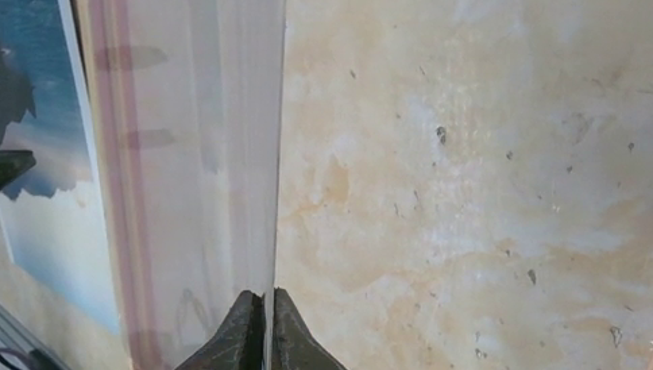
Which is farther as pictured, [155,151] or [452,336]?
[155,151]

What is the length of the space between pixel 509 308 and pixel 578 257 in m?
0.033

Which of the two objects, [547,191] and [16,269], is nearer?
[547,191]

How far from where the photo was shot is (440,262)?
22.3cm

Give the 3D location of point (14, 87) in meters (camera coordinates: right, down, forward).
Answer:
(-0.269, -0.084, 0.485)

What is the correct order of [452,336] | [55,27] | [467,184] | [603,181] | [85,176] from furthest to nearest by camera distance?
[85,176] → [55,27] → [452,336] → [467,184] → [603,181]

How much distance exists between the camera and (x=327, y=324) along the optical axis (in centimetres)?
27.8

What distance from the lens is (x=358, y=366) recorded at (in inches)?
10.64

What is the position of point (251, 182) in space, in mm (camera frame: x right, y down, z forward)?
(-39, -1, 296)

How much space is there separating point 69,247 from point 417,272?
36.9 cm

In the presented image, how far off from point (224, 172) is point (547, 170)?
173mm

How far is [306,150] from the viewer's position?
0.258 metres

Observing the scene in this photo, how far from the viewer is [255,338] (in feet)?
0.354

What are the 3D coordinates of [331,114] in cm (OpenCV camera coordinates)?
(0.1, -2.9, 24.3)

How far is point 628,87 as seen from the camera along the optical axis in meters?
0.165

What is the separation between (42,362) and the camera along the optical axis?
65.1cm

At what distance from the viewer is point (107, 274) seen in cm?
44.9

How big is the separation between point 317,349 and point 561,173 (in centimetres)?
11.4

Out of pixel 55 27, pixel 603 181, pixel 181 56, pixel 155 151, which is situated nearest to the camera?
pixel 603 181

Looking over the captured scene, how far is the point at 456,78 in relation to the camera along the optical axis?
0.199m

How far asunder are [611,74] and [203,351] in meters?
0.134

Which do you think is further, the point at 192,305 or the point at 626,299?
the point at 192,305

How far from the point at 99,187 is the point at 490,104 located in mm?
314
